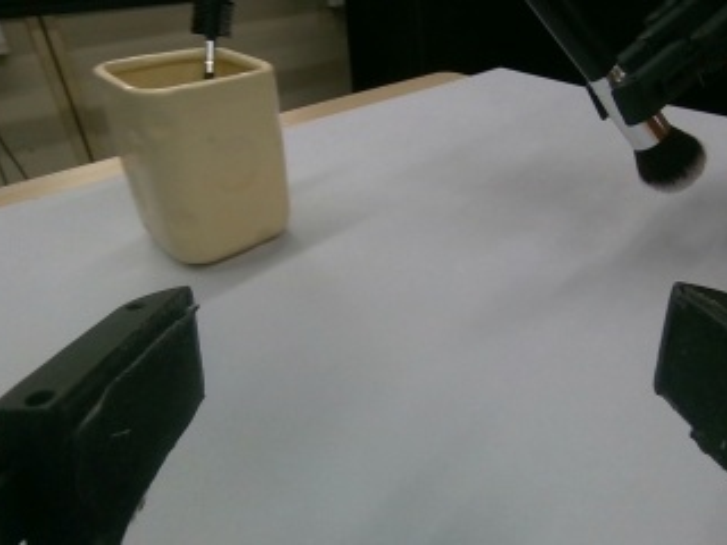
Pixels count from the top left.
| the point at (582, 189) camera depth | 39.0 cm |
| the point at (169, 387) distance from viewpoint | 8.0 cm |
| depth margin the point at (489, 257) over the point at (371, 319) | 4.5 cm |
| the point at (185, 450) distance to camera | 20.3 cm |
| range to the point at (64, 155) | 135.8 cm |
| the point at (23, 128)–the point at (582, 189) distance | 138.1 cm |
